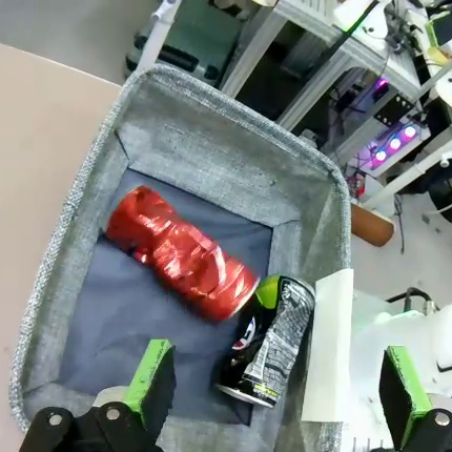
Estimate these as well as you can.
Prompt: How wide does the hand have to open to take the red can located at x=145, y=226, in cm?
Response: approx. 5cm

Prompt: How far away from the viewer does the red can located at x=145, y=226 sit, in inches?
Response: approx. 11in

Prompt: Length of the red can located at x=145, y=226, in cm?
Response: approx. 12cm

